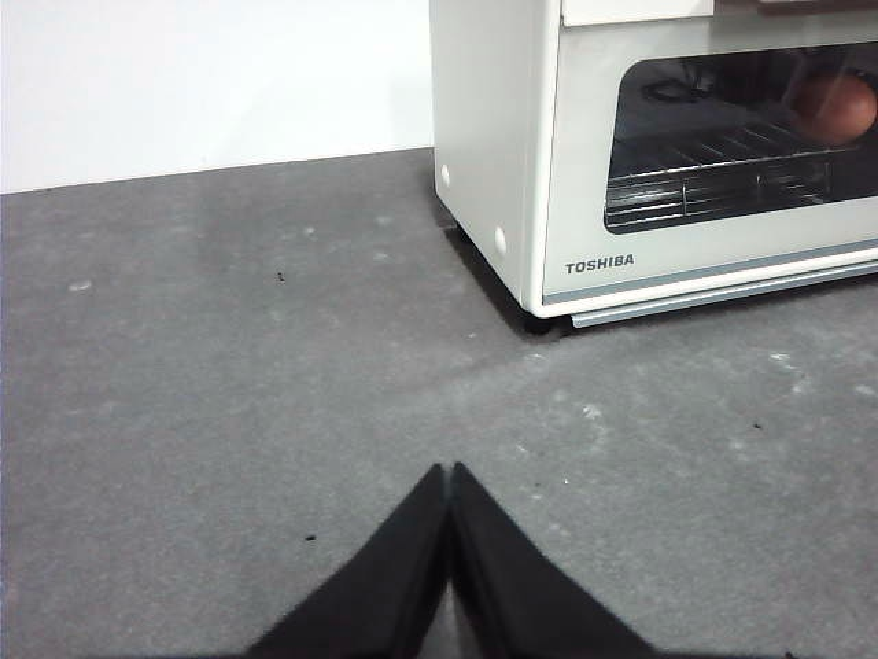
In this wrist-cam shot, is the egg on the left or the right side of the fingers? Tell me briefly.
To bring the tool in line with the egg, nudge it right.
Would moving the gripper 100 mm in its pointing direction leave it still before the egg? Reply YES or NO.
YES
